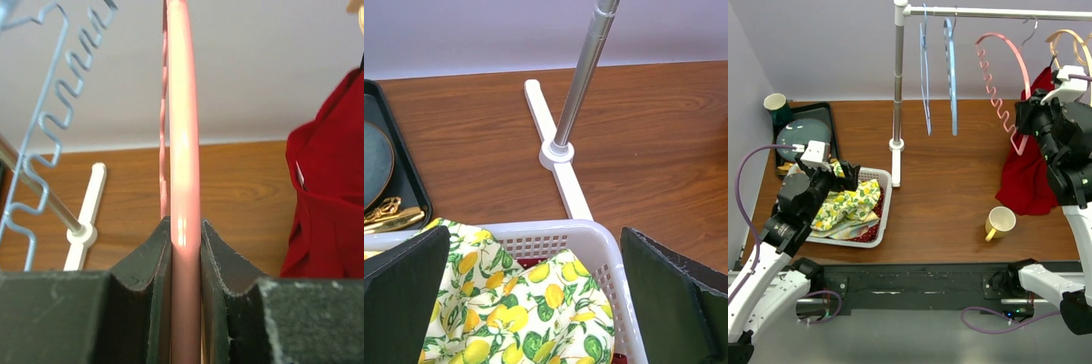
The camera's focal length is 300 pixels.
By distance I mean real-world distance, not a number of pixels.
direct distance the spot at pixel 361,34–the spot at pixel 278,294: 64cm.
sensor-to-spot at pixel 151,130 distance: 76cm.
d(the spot at pixel 70,256, the spot at pixel 180,76): 57cm.
the spot at pixel 71,106 depth: 71cm.
